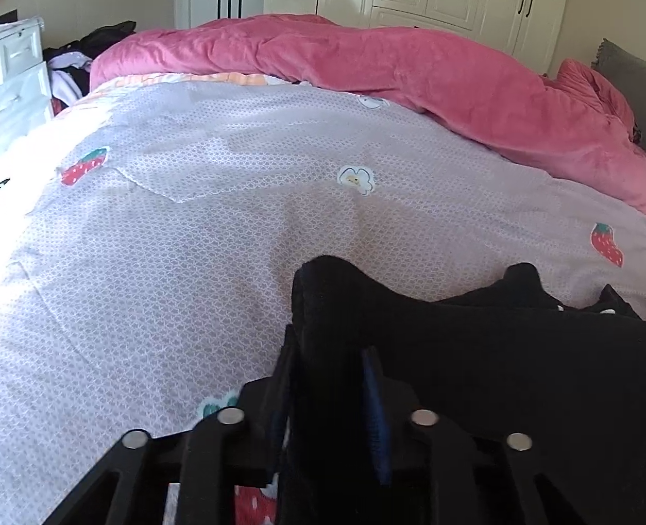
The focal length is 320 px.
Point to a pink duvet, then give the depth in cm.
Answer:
[419, 82], 40.4 cm

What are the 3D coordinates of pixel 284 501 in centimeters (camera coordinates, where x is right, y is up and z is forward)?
(-1.4, -8.3, 8.7)

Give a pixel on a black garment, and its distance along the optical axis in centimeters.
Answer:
(522, 375), 13.3 centimeters

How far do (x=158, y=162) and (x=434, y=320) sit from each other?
0.258m

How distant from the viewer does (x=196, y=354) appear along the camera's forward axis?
0.144 m

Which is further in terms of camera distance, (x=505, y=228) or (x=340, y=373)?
(x=505, y=228)

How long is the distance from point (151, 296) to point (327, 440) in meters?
0.125

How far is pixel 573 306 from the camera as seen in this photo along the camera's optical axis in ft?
0.640

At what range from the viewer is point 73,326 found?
0.457 feet

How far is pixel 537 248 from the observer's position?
23.8 cm

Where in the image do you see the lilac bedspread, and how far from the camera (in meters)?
(223, 241), 0.196 meters

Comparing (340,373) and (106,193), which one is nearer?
(340,373)

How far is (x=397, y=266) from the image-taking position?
202 millimetres

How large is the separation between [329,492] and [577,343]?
7.00 inches

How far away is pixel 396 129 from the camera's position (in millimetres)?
346

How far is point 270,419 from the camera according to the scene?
7.5cm

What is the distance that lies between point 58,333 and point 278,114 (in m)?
0.306

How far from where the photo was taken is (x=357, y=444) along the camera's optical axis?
0.100m

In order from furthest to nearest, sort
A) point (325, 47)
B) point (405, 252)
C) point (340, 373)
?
point (325, 47)
point (405, 252)
point (340, 373)

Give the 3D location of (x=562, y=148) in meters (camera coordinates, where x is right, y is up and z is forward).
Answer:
(0.328, 0.164, 0.326)
